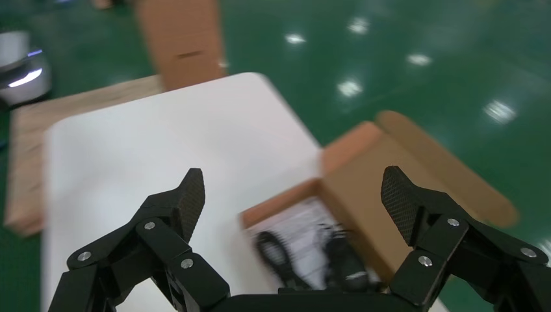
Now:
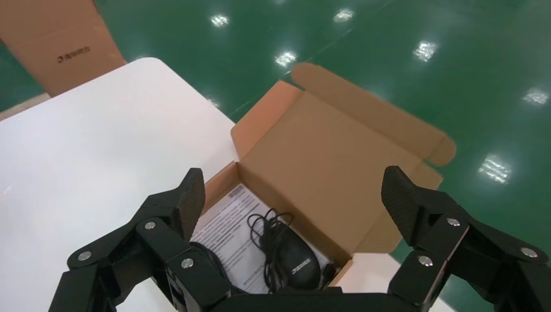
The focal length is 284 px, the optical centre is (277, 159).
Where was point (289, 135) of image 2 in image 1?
[366, 167]
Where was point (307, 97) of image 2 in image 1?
[387, 139]
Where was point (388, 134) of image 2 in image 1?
[454, 187]
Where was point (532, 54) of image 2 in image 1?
out of view
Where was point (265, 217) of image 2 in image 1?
[331, 228]
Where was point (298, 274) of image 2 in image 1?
[352, 281]
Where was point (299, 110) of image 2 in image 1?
[378, 149]
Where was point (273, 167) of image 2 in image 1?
[348, 190]
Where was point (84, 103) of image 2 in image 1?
[197, 100]
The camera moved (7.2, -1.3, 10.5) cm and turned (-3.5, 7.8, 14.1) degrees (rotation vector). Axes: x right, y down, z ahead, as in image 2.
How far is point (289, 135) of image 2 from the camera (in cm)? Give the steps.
Match in image 1: (366, 167)
Lens distortion: small
Corrected for the turn = (366, 167) rotated by (3.5, -7.8, -14.1) degrees = (323, 133)
Shift in x = 323 - 289 = 34 px
Pixels from centre = 323 - 277 = 46 px
Depth = (focal length * move right - pixels from centre * move ahead) / shift = (284 * 7.2 - 46 * 10.5) / 34 = (2044.8 - 483) / 34 = 1561.8 / 34 = 45.9 cm
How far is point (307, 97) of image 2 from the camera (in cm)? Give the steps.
Match in image 1: (387, 139)
Lens distortion: small
Corrected for the turn = (387, 139) rotated by (3.5, -7.8, -14.1) degrees = (336, 102)
Shift in x = 336 - 307 = 29 px
Pixels from centre = 336 - 277 = 59 px
Depth = (focal length * move right - pixels from centre * move ahead) / shift = (284 * 7.2 - 59 * 10.5) / 29 = (2044.8 - 619.5) / 29 = 1425.3 / 29 = 49.1 cm
